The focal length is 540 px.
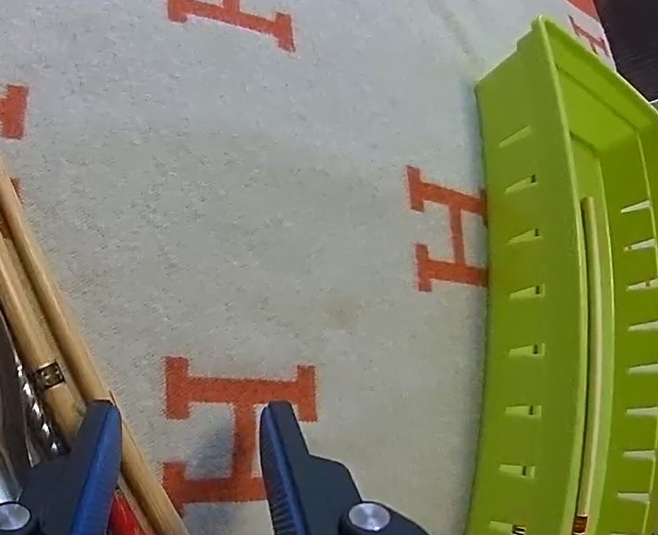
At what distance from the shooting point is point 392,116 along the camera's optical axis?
19.2 cm

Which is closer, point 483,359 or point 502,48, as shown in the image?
point 483,359

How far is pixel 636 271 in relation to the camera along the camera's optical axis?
245 mm

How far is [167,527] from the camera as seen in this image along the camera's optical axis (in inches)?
4.75

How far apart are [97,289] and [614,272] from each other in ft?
0.81

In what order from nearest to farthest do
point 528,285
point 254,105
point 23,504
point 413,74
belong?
point 23,504 → point 254,105 → point 528,285 → point 413,74

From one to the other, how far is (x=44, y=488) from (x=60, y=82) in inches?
4.31

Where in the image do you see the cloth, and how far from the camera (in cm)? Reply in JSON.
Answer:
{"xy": [207, 158], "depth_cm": 15.0}

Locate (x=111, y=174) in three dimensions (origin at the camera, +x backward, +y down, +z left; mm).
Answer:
(-134, -26, 58)

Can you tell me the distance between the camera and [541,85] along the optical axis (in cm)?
18.4

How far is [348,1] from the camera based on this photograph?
194 mm

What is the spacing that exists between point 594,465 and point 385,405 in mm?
134

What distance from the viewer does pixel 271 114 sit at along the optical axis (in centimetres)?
16.4

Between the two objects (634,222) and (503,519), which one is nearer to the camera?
(503,519)

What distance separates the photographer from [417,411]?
17.5 centimetres

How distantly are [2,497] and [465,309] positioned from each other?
6.33 inches

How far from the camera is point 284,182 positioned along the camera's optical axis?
16.2 cm

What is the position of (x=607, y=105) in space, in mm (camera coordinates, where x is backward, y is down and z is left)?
(-235, -78, -144)
